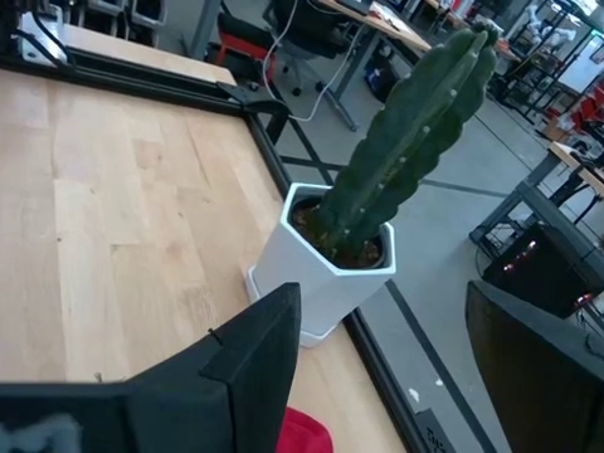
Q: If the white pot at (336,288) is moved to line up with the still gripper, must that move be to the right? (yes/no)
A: yes
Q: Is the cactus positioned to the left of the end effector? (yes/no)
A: no
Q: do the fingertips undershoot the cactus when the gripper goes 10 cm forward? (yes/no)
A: yes
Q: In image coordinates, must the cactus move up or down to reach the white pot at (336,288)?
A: down
